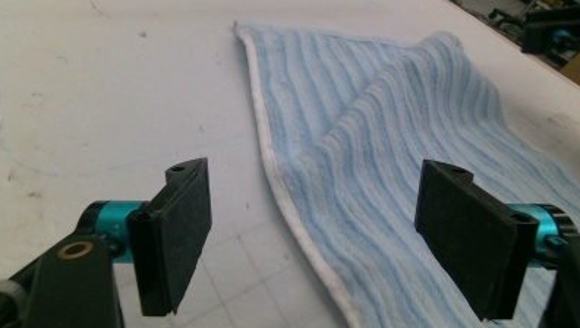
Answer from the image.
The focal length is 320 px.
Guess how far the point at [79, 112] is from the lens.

0.169 meters.

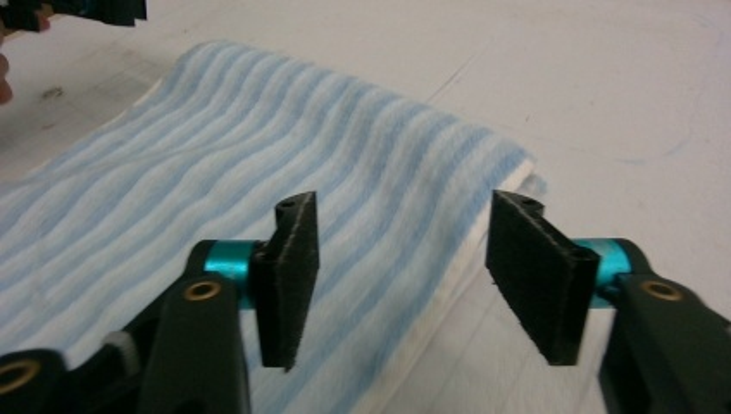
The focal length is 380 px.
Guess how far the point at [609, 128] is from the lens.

0.204 meters.

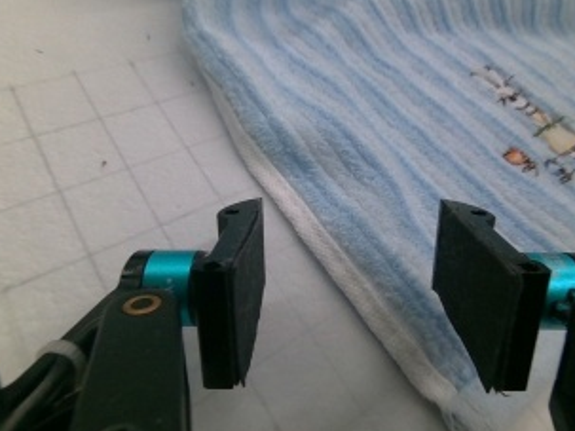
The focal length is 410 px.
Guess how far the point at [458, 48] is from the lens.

0.207 meters.

